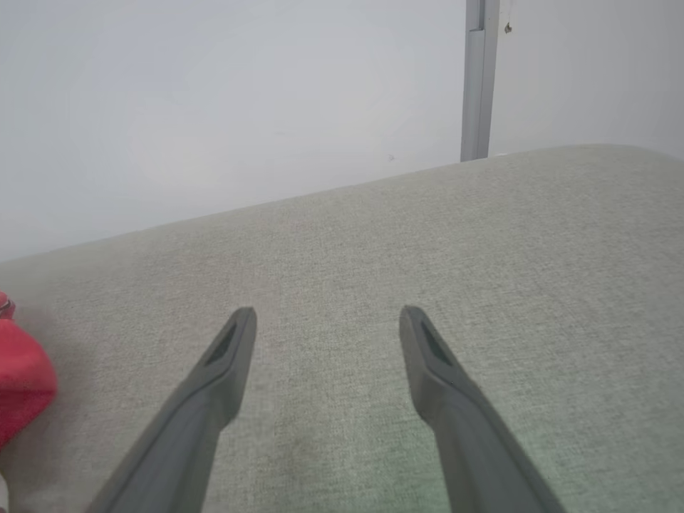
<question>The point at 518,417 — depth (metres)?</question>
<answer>Looks like 0.143 m.</answer>
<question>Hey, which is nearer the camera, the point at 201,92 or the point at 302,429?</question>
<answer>It's the point at 302,429.</answer>
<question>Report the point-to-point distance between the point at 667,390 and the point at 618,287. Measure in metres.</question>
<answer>Around 0.060 m, point to point.</answer>
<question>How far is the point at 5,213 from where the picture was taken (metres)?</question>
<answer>I'd say 0.471 m.</answer>
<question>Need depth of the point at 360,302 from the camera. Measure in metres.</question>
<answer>Roughly 0.202 m from the viewpoint.</answer>
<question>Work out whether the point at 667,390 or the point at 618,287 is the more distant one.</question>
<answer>The point at 618,287, by depth.</answer>
